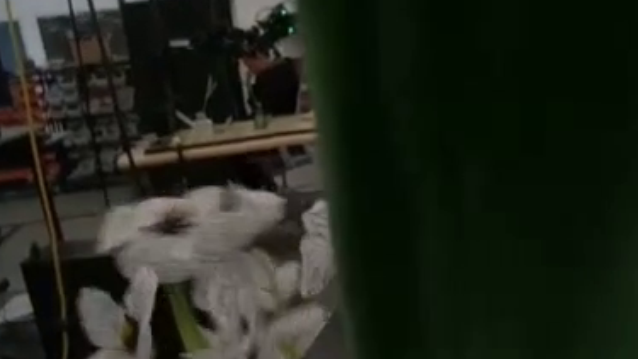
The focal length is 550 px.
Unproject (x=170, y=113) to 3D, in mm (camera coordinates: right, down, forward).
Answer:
(-747, -331, 2841)

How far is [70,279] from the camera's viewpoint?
6.724 ft

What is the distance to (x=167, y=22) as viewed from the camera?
9.443ft

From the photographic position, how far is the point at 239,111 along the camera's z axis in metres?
2.860

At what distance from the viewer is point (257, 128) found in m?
2.707

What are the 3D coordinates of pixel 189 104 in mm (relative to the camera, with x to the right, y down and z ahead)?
(-657, -376, 2861)

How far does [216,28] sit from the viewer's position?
287.0 centimetres

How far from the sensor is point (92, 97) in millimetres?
3887

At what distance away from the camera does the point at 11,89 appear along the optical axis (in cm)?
240.0

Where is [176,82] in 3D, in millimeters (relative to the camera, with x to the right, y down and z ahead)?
(-721, -485, 2848)

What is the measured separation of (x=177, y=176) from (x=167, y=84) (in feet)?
1.858

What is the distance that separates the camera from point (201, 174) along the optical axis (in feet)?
8.664

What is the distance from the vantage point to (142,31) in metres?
2.864

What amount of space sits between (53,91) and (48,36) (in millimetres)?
379
